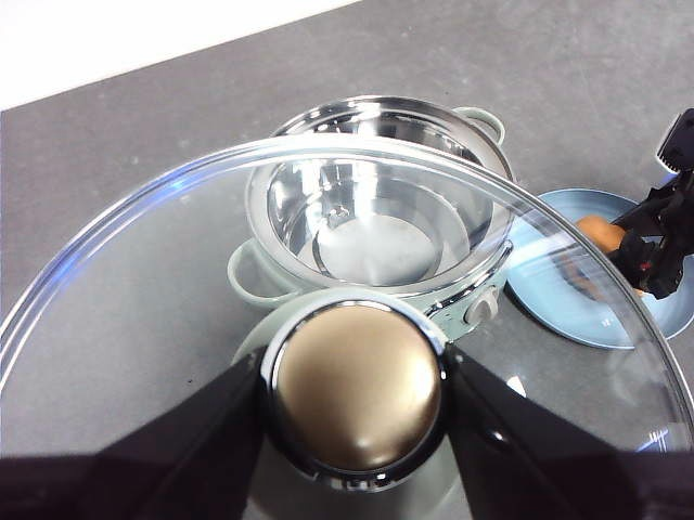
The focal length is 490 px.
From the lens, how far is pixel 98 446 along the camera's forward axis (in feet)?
1.454

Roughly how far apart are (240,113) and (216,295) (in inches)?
11.83

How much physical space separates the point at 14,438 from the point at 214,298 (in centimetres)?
21.6

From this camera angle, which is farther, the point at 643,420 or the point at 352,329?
the point at 643,420

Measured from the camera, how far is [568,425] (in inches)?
3.45

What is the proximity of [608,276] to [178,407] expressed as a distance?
138mm

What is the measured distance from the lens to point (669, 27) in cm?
78.9

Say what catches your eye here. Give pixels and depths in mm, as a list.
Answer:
- lid (164,294): 534 mm

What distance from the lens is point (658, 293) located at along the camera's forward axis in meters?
0.449

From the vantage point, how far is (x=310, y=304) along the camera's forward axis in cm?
11.4

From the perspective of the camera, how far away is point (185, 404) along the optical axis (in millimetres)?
96

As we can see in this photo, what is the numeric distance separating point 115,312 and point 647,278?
1.722ft

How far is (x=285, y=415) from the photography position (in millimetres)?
104

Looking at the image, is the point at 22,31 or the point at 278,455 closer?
the point at 278,455

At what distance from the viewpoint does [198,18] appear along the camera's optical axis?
765mm

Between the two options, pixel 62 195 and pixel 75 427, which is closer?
pixel 75 427

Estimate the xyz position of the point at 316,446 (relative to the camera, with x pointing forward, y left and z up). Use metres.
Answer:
(0.101, 0.008, -0.038)

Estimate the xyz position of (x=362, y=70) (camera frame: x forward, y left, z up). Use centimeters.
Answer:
(75.0, -1.2, 28.9)
